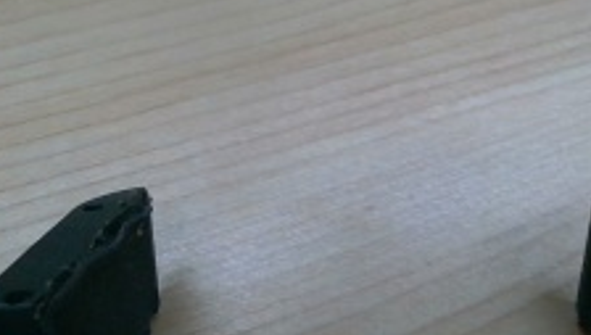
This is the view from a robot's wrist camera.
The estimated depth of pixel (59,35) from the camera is 5.5 in.
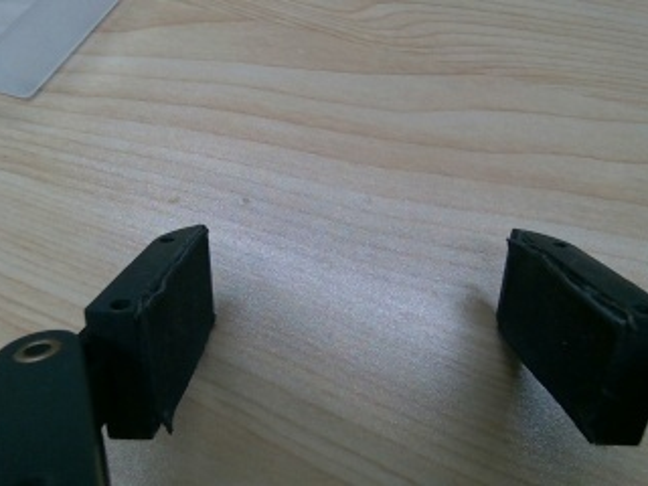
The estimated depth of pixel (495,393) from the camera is 3.8 in.
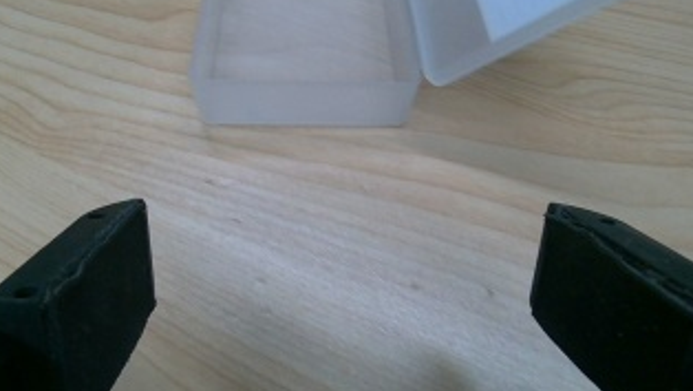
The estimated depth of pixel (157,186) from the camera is 5.7 in.
